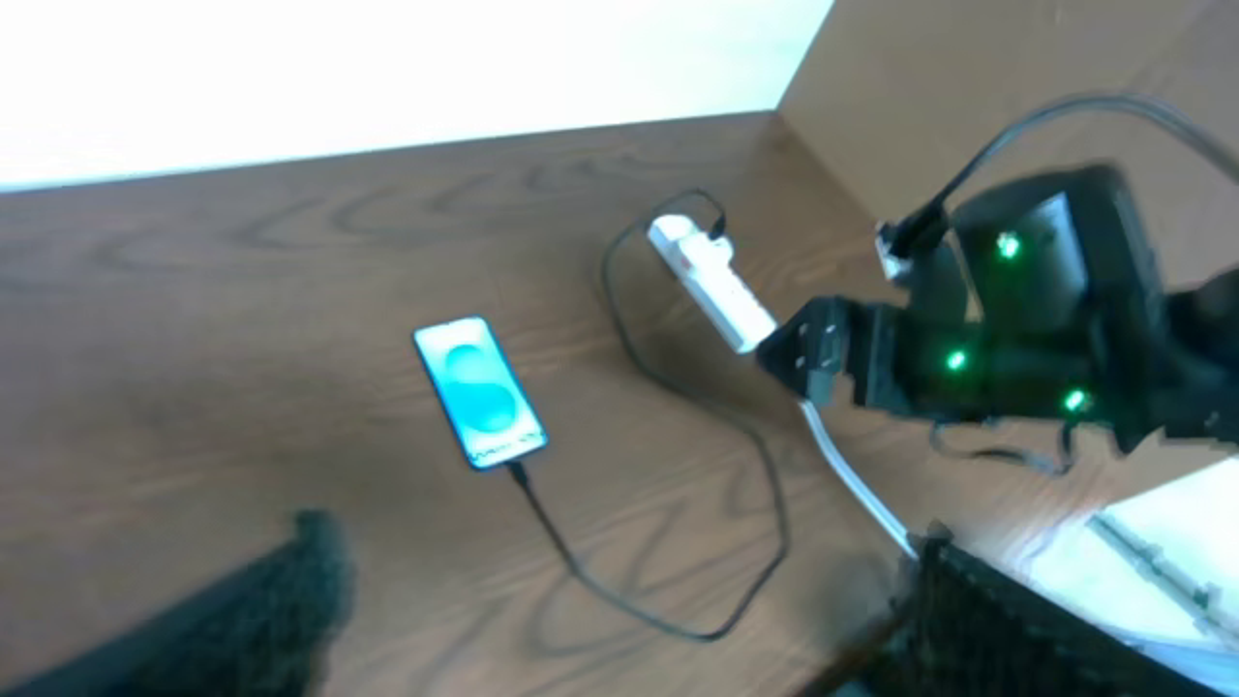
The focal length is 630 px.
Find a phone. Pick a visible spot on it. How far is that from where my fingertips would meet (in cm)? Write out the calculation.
Where the fingertips would meet: pixel (617, 572), depth ≈ 9.5 cm
Phone: pixel (488, 407), depth ≈ 59.0 cm
Forward = object depth - fingertip depth = 59.0 - 9.5 = 49.5 cm
Right of the fingertips ≈ -12.5 cm
Down from the fingertips ≈ 2.1 cm
Total distance = √(forward² + right² + down²) = √(49.5² + (-12.5)² + 2.1²) = 51.1 cm
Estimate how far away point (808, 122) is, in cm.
108.4
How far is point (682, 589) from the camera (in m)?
0.561
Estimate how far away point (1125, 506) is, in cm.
82.7
